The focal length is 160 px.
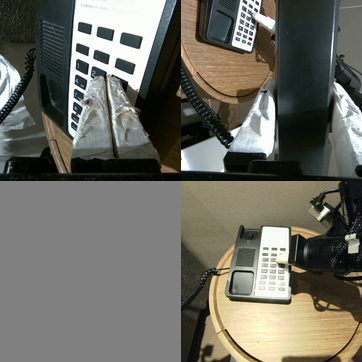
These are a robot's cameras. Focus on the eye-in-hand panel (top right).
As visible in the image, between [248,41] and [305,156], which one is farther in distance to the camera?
[248,41]

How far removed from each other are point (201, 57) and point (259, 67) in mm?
199

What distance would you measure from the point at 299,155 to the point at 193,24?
31.7 centimetres

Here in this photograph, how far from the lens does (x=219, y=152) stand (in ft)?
1.928

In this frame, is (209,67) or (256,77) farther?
(256,77)

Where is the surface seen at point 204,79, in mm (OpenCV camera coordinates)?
(-140, -23, 357)

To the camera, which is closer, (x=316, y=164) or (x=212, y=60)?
(x=316, y=164)

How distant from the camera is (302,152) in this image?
0.425 feet

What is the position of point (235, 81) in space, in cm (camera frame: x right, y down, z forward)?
(-9.1, -2.4, 43.4)

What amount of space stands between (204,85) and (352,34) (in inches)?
34.33

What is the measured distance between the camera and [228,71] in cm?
41.1

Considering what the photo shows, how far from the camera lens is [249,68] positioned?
0.475 m

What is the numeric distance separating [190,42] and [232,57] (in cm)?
11.1

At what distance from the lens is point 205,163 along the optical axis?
53.9cm

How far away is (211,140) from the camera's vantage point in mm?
578

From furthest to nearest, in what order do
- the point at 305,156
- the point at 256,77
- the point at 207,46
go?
1. the point at 256,77
2. the point at 207,46
3. the point at 305,156

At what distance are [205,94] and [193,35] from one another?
0.121m

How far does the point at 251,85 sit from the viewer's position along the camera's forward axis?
1.601 feet

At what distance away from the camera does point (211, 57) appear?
1.202 ft

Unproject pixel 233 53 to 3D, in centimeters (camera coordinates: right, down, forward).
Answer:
(-9.4, -9.2, 41.8)

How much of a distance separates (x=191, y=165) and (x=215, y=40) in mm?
390

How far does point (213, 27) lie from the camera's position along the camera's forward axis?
0.326 m

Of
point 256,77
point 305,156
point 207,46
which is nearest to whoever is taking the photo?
point 305,156
